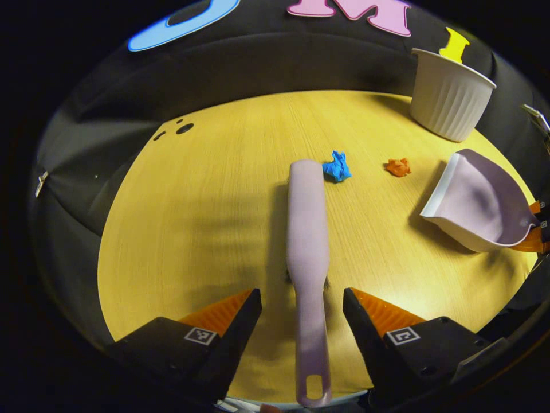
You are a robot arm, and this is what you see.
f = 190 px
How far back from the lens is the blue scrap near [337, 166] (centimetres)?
22.4
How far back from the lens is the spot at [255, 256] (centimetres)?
18.5
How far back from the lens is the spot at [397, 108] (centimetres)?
36.2
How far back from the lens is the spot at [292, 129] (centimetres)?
31.7
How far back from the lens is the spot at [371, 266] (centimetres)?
15.9
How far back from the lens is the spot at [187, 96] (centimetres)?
37.9
